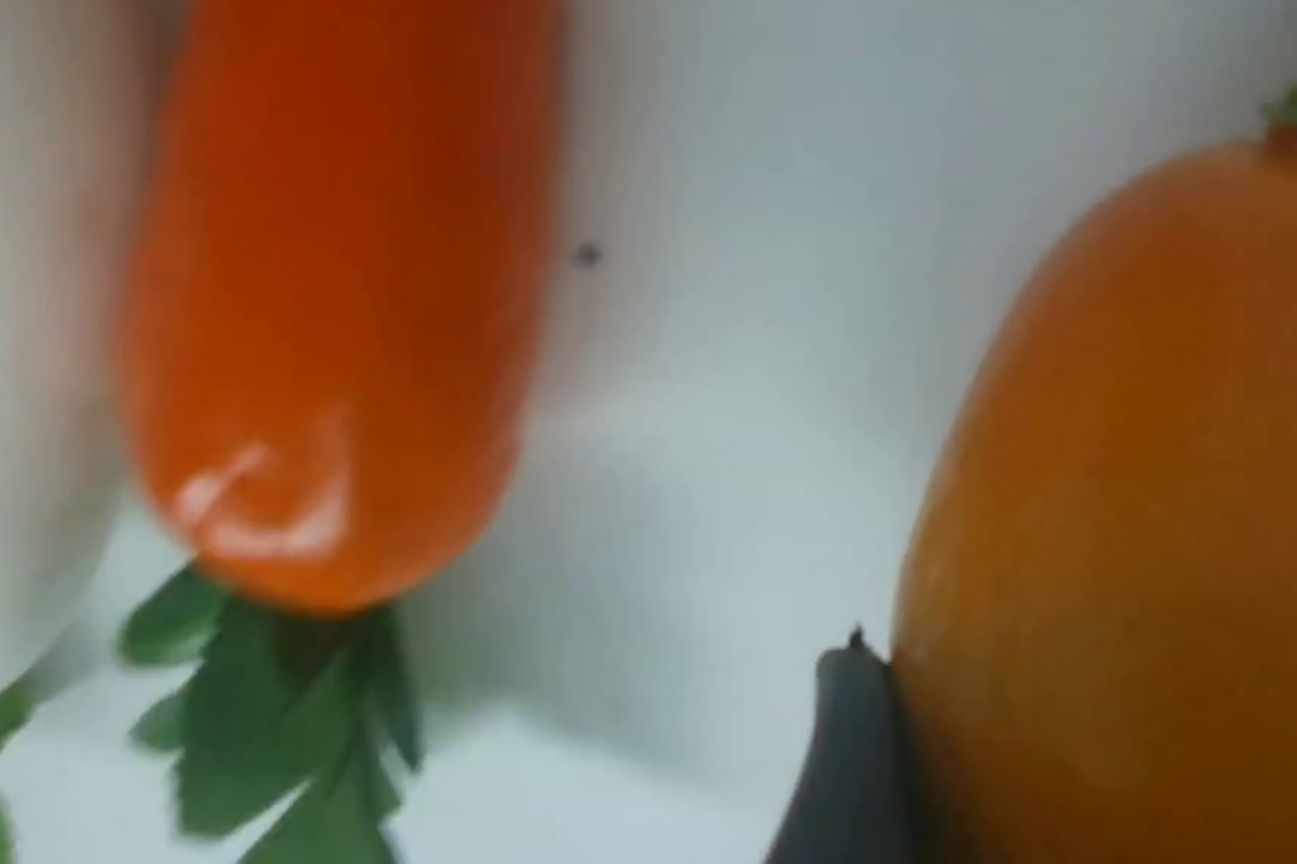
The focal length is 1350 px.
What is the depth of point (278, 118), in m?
0.128
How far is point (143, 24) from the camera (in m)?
0.143
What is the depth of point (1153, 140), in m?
0.137
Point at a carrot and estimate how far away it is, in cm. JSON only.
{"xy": [339, 260], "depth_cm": 13.1}
